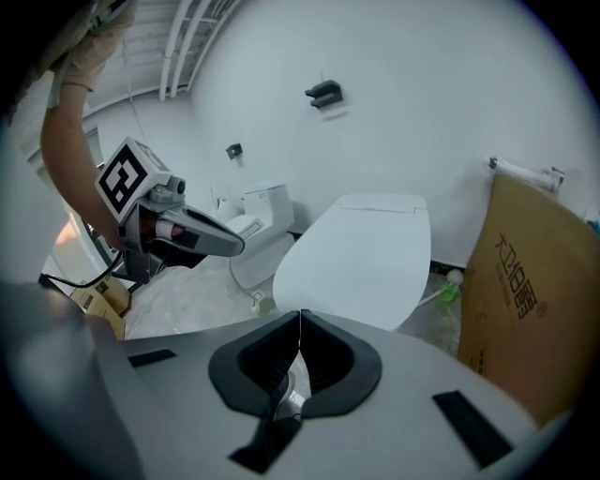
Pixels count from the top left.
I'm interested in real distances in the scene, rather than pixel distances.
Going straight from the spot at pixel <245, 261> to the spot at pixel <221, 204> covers 1028 mm.
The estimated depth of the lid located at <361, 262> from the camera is 314 mm.
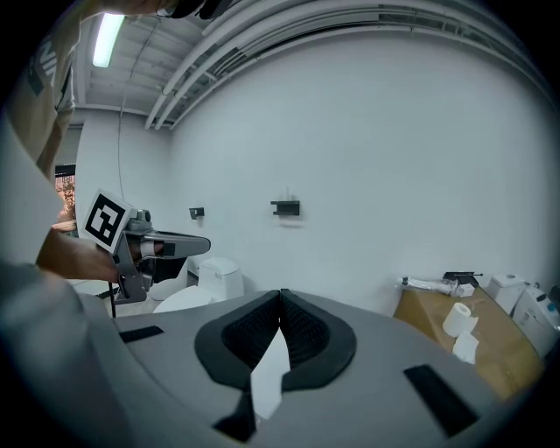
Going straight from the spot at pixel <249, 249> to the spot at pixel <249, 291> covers 468 mm.
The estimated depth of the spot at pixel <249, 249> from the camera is 1138 mm.
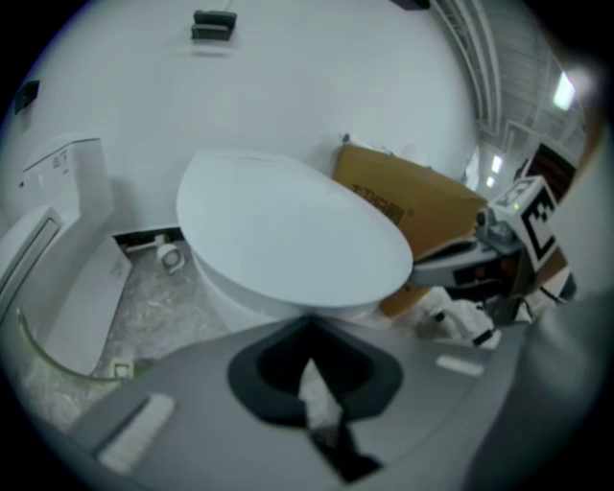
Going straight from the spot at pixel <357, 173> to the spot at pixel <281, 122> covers 471 mm.
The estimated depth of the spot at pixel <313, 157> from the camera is 774 mm.
